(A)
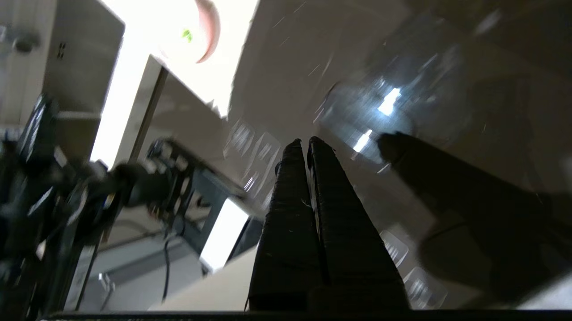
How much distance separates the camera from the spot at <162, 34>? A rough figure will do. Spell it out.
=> Twenty-two inches.
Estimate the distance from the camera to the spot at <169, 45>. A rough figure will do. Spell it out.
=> Twenty-two inches.
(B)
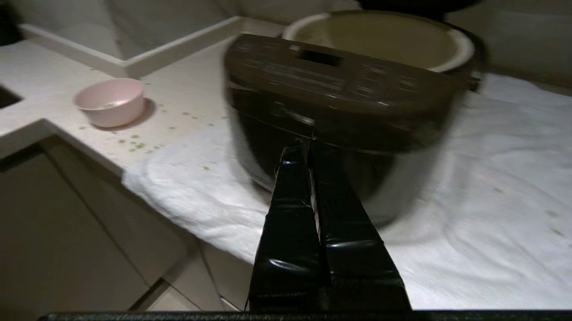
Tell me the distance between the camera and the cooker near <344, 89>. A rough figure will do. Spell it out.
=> Nine inches.
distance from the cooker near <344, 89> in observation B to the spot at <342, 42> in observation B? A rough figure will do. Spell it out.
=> Twelve inches.
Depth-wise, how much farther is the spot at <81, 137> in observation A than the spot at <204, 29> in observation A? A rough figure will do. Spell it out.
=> Twenty-two inches.
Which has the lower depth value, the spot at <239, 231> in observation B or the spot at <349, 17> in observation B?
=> The spot at <239, 231> in observation B.
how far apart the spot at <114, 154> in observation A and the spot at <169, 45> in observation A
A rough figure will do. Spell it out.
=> Thirteen inches.
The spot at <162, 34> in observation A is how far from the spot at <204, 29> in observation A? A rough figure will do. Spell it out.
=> Five inches.
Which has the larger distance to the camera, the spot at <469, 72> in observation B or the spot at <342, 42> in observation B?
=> The spot at <342, 42> in observation B.
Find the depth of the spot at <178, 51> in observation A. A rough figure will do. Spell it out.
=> Twenty-one inches.
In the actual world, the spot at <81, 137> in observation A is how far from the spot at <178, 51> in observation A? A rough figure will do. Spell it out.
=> Thirty-one inches.
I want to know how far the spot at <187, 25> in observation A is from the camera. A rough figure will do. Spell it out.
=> Twenty-one inches.
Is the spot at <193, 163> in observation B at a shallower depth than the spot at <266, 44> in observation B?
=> No.
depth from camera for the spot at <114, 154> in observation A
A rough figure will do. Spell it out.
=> Twenty-eight inches.
